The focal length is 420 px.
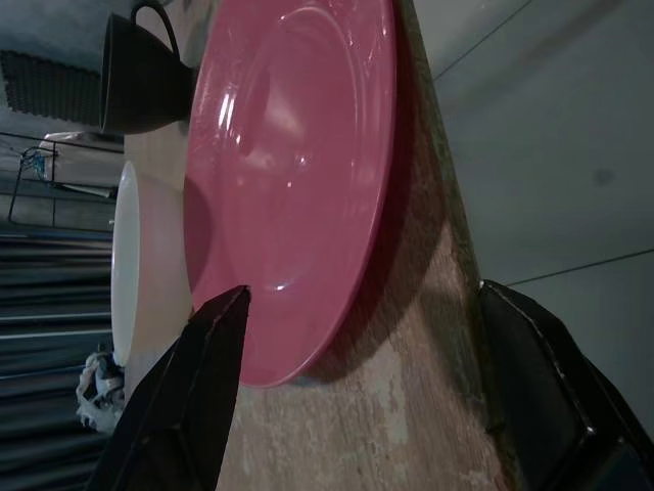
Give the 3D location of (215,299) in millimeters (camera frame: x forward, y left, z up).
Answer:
(99, 27, -13)

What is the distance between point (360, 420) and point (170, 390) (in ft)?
0.32

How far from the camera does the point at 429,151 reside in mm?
126

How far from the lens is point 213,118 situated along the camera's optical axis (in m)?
0.28

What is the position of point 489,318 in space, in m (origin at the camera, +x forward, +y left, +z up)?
(0.099, -0.038, -0.018)

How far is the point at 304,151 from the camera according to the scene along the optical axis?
0.19m

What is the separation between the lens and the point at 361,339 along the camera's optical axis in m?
0.15

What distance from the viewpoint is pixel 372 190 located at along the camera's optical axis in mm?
122

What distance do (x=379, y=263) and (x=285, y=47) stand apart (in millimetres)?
128

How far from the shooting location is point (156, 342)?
303 mm

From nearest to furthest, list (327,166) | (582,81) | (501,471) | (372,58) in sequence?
(501,471) < (372,58) < (327,166) < (582,81)

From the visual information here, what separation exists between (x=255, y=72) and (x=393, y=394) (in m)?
0.19

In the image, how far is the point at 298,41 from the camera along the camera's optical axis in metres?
0.20

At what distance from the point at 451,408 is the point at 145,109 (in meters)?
0.33

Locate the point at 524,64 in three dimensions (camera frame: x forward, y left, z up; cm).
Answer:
(92.8, -42.7, 38.9)

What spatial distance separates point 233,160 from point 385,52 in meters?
0.16

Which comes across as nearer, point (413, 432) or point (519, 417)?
point (519, 417)

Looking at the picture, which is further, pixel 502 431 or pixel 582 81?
pixel 582 81

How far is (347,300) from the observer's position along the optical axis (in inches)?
5.11

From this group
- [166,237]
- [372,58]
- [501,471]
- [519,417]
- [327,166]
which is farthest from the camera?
[166,237]

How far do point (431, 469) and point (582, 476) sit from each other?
0.06 meters

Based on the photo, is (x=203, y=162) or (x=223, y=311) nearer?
(x=223, y=311)

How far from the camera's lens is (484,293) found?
10.2 cm
